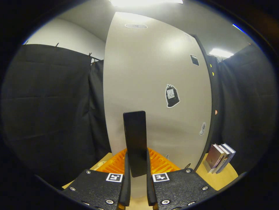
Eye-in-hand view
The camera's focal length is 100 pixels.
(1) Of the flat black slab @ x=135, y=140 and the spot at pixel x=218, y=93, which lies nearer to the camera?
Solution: The flat black slab @ x=135, y=140
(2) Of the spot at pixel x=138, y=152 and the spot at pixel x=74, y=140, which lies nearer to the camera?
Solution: The spot at pixel x=138, y=152
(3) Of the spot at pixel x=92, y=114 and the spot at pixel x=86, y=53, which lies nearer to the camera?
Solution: The spot at pixel x=92, y=114
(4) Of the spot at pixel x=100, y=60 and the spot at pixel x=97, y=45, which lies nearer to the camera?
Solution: The spot at pixel x=100, y=60
